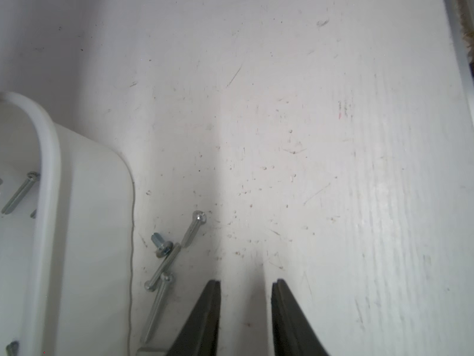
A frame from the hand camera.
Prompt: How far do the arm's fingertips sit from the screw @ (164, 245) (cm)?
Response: 6.8 centimetres

